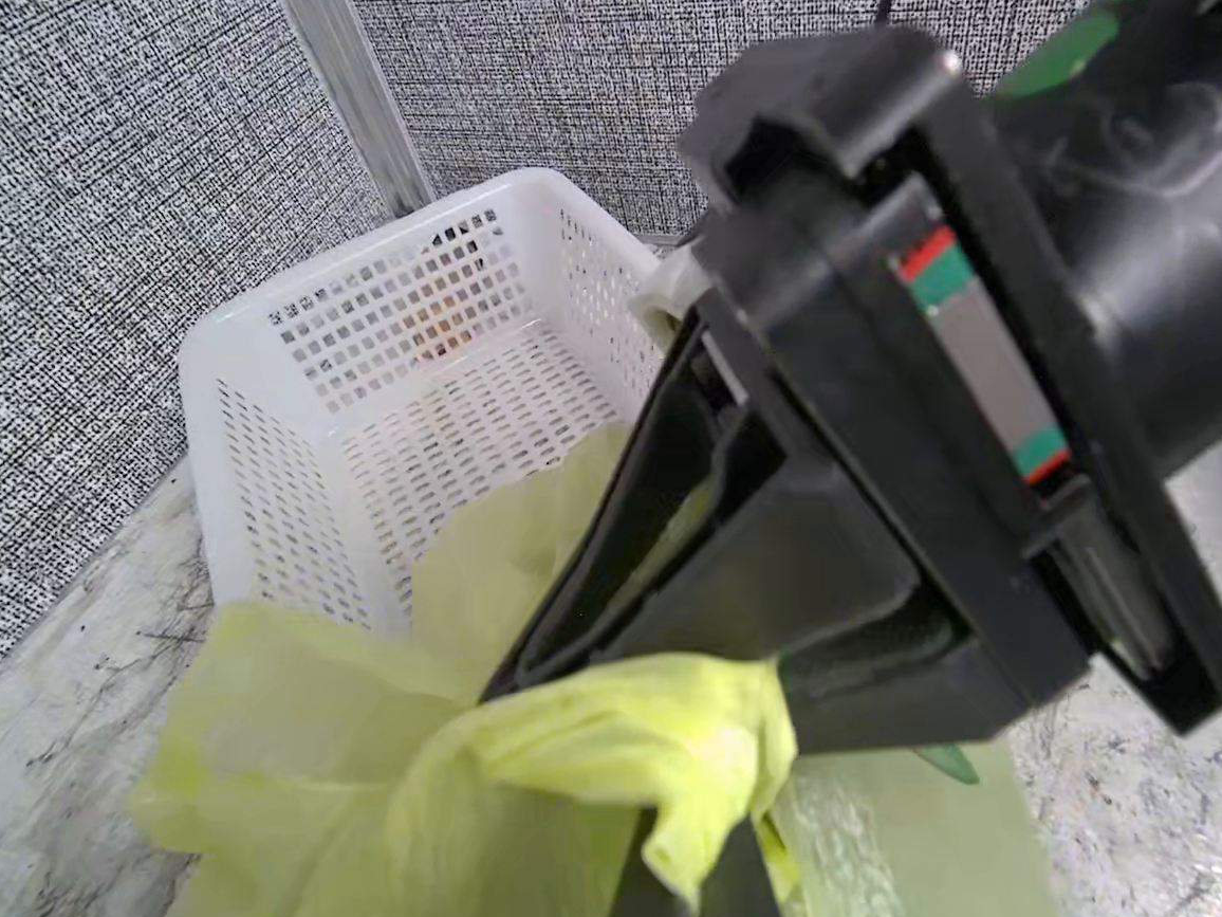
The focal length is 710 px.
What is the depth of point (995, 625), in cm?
8.8
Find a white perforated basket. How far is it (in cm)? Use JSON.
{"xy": [421, 364], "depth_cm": 52.0}
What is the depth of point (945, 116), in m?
0.07
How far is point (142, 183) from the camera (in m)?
0.50
